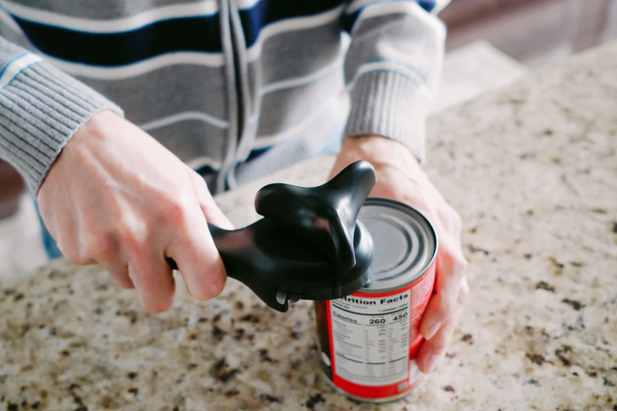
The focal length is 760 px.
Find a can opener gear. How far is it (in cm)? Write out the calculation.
Position in the image: (302, 240)
Opposite edges: (173, 266), (374, 184)
Span in the image = sqrt((374 - 173)^2 + (266 - 184)^2) = 217 px
Physical span ≈ 13.0 cm
Distance = focal length * physical span / span in the image = 760 * 13.0 / 217 = 45.5 cm
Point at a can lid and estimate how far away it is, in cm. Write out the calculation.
Position in the image: (396, 244)
Opposite edges: (393, 200), (400, 286)
Span in the image = sqrt((400 - 393)^2 + (286 - 200)^2) = 86 px
Physical span ≈ 5.6 cm
Distance = focal length * physical span / span in the image = 760 * 5.6 / 86 = 49.5 cm
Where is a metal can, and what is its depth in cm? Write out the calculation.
Position in the image: (381, 309)
Opposite edges: (357, 399), (408, 205)
Span in the image = sqrt((408 - 357)^2 + (399 - 205)^2) = 201 px
Physical span ≈ 13.0 cm
Distance = focal length * physical span / span in the image = 760 * 13.0 / 201 = 49.2 cm
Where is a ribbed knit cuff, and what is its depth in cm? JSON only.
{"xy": [34, 118], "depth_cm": 54.2}
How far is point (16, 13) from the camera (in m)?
0.712
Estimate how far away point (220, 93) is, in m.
0.784
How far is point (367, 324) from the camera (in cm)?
48.5
